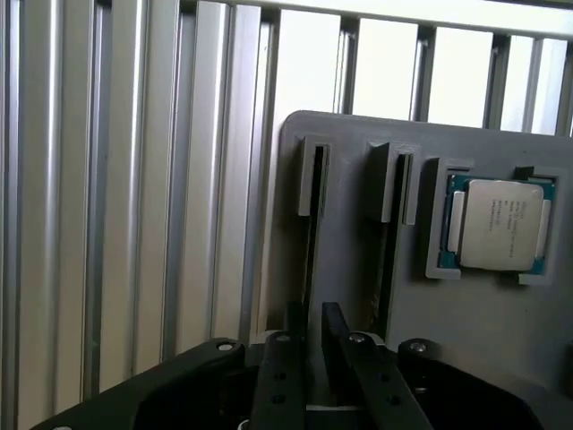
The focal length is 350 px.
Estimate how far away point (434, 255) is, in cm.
16.9
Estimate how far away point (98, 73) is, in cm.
17.7
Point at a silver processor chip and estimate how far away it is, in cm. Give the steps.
Pixel: (502, 219)
Opposite edges: (496, 269), (506, 181)
Apparent size = √((506 − 496)² + (269 − 181)²) = 89 px
Physical size ≈ 4.2 cm
Depth = focal length × physical size ÷ apparent size = 350 × 4.2 ÷ 89 = 16.5 cm
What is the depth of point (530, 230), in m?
0.166
